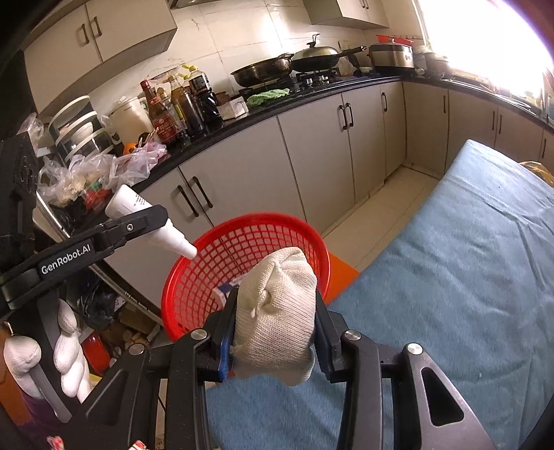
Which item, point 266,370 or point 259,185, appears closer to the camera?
point 266,370

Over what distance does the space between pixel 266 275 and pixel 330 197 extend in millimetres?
1057

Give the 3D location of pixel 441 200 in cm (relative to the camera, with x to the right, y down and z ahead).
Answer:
(23.1, -5.2, 21.9)

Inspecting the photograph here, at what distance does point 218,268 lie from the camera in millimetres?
333

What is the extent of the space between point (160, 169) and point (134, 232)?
519 millimetres

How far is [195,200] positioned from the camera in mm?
674

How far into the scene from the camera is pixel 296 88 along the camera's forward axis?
79.9 centimetres

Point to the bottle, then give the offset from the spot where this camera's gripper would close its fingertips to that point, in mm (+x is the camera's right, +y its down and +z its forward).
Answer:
[167, 235], offset (-94, -39, 41)

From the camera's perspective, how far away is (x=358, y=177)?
115.4 centimetres

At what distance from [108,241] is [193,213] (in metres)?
0.626

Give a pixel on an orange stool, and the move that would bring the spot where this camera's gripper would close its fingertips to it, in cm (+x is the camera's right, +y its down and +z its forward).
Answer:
(341,275), offset (13.5, 3.7, 27.5)

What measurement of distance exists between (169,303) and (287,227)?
0.604ft

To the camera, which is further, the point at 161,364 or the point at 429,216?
the point at 429,216

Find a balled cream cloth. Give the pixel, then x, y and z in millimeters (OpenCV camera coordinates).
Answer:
(277, 312), at (2, 30, 83)

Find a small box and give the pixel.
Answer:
(225, 293)

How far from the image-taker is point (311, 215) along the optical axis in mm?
1063

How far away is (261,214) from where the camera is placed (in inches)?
11.85

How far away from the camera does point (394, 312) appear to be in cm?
15.4

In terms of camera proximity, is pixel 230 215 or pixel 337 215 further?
pixel 337 215

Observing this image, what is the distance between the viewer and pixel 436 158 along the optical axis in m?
1.173

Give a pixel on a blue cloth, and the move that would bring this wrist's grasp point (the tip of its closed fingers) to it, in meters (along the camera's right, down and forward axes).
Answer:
(450, 277), offset (0.174, 0.002, 0.024)

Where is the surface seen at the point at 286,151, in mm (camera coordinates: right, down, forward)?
(52, -346, 788)
